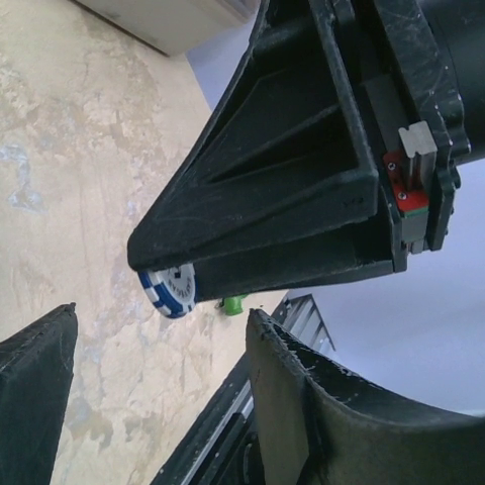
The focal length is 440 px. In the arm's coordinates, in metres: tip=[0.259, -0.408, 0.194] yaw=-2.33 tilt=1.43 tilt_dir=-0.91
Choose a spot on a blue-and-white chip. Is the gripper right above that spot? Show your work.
Blue-and-white chip: at (167, 283)
Where the gripper would land: (161, 317)
Gap right in the image ≈ -0.001 m
Gap up in the image ≈ 0.011 m
Image right, in the arm's axes = (cos(yaw), sin(yaw)) = (cos(-2.33), sin(-2.33)) = (-0.688, -0.725)
Image up, in the arm's axes = (-sin(yaw), cos(yaw)) = (0.725, -0.688)
Move = gap right * image right + gap up * image up = -0.001 * (-0.688, -0.725) + 0.011 * (0.725, -0.688) = (0.009, -0.007) m
New position = tip + move = (0.259, -0.408) + (0.009, -0.007) = (0.268, -0.415) m
Length of the move = sqrt(0.009^2 + (-0.007)^2) = 0.011 m
Lined up (within 0.02 m)? 0.011 < 0.02, so yes
